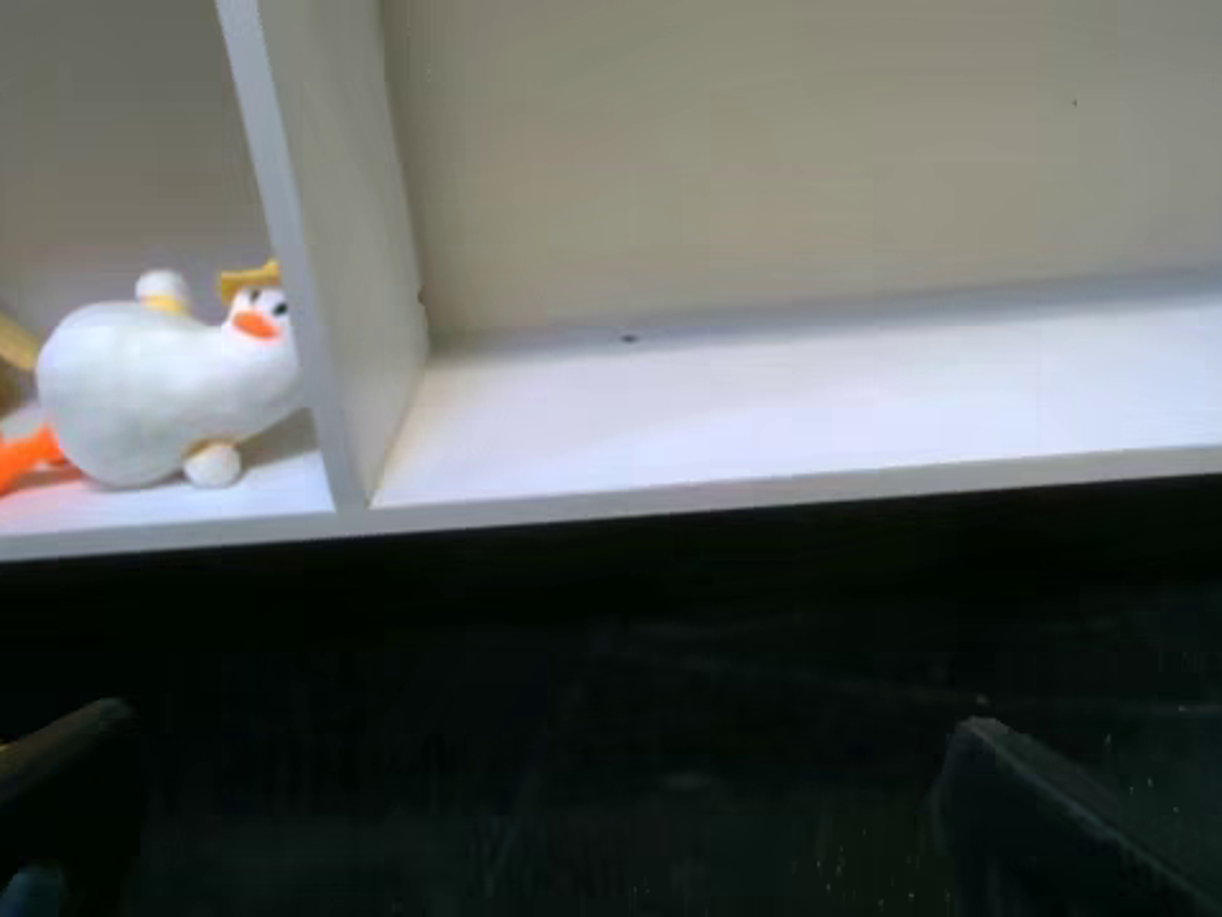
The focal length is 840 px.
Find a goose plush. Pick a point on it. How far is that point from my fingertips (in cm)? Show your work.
Where the fingertips would meet: pixel (545, 722), depth ≈ 9.9 cm
Goose plush: pixel (166, 385), depth ≈ 32.9 cm
Forward = object depth − fingertip depth = 32.9 − 9.9 = 23.0 cm
Right of the fingertips ≈ -14.9 cm
Down from the fingertips ≈ -6.2 cm
Distance = √(forward² + right² + down²) = √(23.0² + (-14.9)² + (-6.2)²) = 28.1 cm
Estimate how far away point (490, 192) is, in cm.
44.8
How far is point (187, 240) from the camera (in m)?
0.44
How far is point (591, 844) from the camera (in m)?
0.28
